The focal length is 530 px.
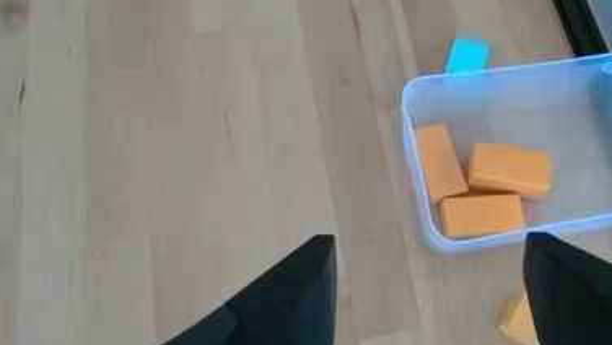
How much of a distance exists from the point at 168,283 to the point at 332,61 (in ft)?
0.76

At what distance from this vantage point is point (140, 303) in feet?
1.33

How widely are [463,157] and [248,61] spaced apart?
0.672 feet

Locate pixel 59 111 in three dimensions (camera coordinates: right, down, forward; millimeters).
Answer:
(-201, -50, 466)

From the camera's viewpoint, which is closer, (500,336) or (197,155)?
(500,336)

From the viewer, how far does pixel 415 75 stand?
46.5 centimetres

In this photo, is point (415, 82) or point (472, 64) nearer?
point (415, 82)

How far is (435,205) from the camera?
0.41m

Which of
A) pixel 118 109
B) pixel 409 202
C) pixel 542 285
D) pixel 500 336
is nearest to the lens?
pixel 542 285

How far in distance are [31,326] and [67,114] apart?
0.17 m

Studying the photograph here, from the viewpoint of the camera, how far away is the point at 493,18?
0.48m

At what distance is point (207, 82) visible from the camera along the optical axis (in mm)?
471

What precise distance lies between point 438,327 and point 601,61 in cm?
24.6

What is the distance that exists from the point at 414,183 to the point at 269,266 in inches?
5.03

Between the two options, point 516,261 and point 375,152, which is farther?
point 375,152

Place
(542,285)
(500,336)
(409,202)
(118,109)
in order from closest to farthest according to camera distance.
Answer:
(542,285) → (500,336) → (409,202) → (118,109)

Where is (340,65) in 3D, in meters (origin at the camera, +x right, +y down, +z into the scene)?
(0.032, -0.095, 0.472)

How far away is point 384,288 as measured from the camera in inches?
15.63

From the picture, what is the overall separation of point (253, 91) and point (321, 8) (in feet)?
0.35

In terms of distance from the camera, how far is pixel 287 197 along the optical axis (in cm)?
42.9

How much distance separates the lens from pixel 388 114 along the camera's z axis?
0.45 metres

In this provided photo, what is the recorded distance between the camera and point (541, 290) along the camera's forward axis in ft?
0.30

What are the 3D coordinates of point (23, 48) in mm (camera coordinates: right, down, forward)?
(-240, -107, 491)
